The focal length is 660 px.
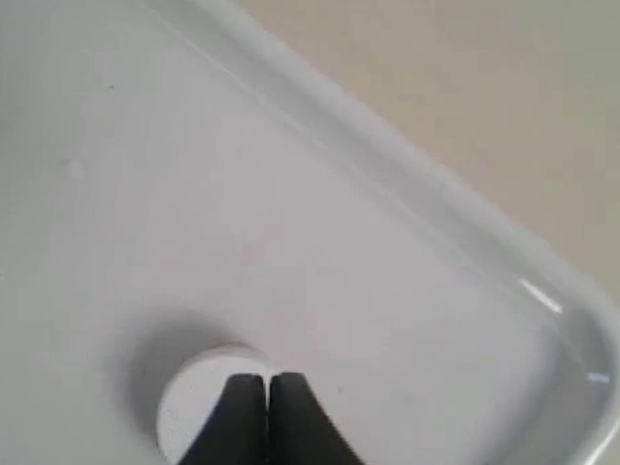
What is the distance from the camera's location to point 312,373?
193 millimetres

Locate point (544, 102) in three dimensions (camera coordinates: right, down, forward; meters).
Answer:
(0.069, -0.038, 0.201)

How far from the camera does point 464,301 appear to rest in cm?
19.6

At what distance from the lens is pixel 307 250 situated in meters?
0.195

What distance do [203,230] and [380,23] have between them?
0.266ft

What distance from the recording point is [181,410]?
0.620ft

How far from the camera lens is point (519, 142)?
0.656 feet

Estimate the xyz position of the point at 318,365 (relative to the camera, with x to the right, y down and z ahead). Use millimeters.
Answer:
(2, 39, 193)

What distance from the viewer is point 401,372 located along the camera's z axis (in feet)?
0.638

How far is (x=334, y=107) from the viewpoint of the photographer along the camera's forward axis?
0.194m

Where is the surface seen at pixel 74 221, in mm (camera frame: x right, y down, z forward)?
(-70, -3, 193)

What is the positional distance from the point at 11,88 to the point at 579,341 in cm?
18.0

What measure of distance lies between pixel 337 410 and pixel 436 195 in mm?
69

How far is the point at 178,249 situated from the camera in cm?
19.4

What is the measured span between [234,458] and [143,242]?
11.8cm

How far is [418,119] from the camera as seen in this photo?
0.653ft
